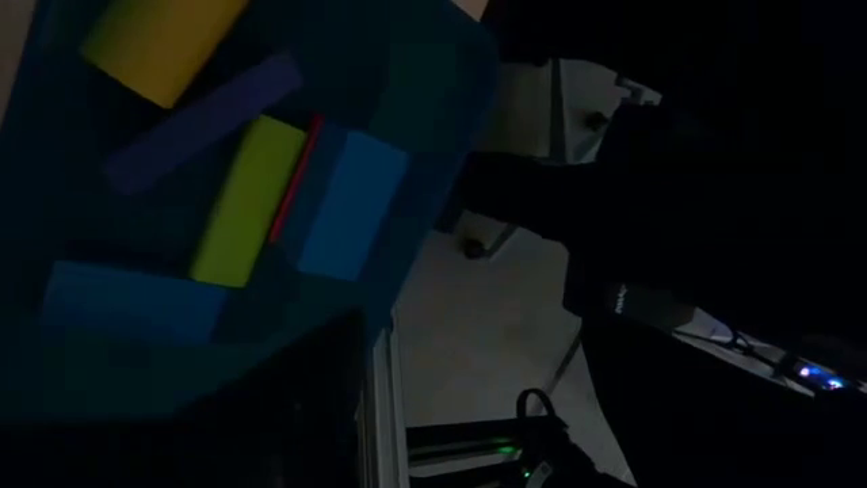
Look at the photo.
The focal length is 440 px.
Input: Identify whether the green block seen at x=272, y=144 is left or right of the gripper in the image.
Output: left
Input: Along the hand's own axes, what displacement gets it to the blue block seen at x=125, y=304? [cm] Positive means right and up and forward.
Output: (-13.0, -2.2, 5.2)
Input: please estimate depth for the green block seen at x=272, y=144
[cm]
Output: 17.1
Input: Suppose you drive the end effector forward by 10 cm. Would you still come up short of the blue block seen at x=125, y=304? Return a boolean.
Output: false
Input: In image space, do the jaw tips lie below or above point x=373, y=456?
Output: above
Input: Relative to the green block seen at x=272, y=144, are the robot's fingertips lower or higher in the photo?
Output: lower
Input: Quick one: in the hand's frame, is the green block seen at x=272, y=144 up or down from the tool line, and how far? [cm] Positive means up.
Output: 3.5
